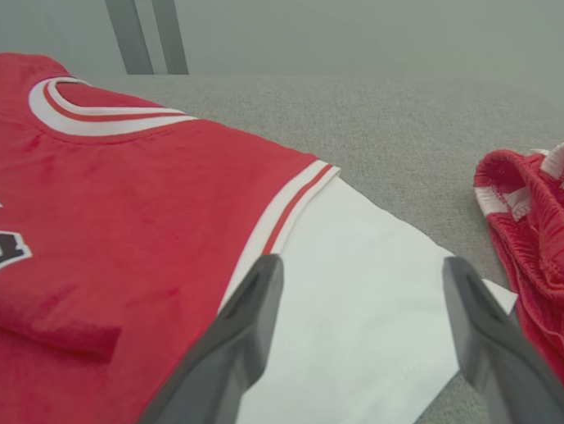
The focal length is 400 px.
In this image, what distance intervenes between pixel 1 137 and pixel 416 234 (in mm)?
213

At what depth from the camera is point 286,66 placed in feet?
2.21

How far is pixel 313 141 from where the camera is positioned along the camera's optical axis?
279mm

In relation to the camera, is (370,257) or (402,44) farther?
(402,44)

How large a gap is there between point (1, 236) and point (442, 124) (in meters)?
0.28

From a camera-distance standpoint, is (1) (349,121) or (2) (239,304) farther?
(1) (349,121)

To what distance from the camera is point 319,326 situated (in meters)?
0.17

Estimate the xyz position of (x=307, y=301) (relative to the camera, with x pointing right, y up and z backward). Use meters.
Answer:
(0.011, -0.039, -0.175)

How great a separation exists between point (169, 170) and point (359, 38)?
533 mm

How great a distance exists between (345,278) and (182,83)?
26.1cm

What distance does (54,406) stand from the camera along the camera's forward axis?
0.14 metres

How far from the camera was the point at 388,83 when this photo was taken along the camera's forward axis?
1.243 feet

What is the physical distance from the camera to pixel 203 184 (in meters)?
0.21

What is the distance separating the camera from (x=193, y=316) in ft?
0.52

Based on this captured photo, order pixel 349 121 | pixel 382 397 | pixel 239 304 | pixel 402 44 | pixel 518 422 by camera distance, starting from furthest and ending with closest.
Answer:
pixel 402 44 → pixel 349 121 → pixel 382 397 → pixel 239 304 → pixel 518 422

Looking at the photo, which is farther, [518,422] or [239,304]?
[239,304]

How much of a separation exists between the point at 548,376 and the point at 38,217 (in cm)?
19.0

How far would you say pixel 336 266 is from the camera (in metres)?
0.19

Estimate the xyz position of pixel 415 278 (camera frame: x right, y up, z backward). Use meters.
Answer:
(0.062, -0.031, -0.180)

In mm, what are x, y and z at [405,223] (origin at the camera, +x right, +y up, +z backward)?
(65, -6, -205)

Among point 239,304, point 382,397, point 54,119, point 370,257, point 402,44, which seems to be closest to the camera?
point 239,304

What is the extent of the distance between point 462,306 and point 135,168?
175 millimetres

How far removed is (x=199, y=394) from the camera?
0.07 meters
